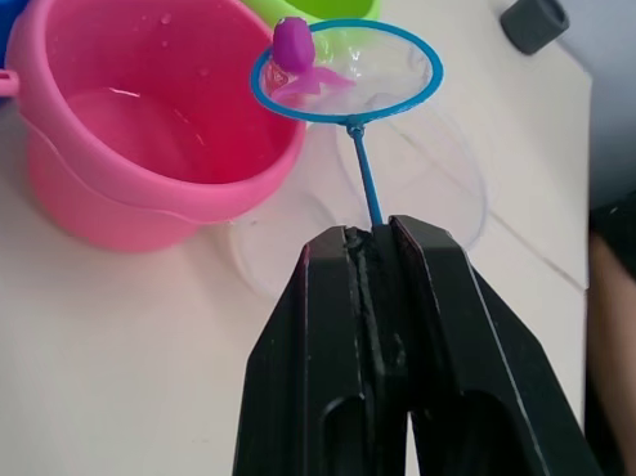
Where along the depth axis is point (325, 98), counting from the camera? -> 0.202 meters
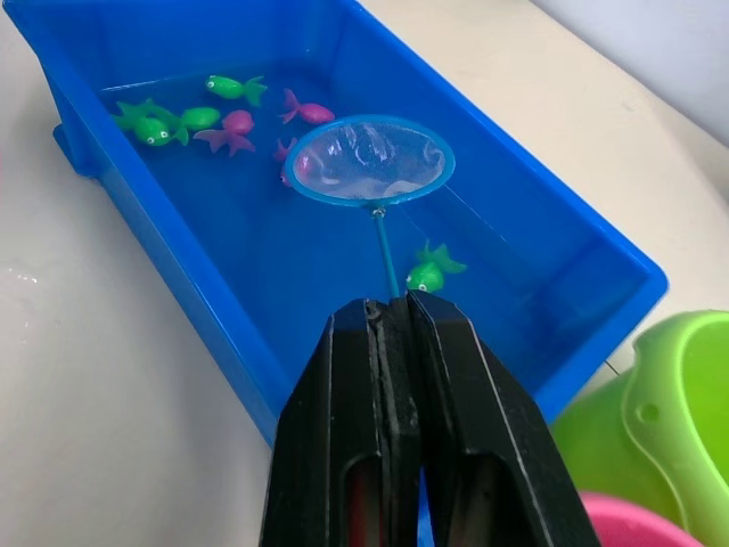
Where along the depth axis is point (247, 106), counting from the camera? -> 0.291 meters
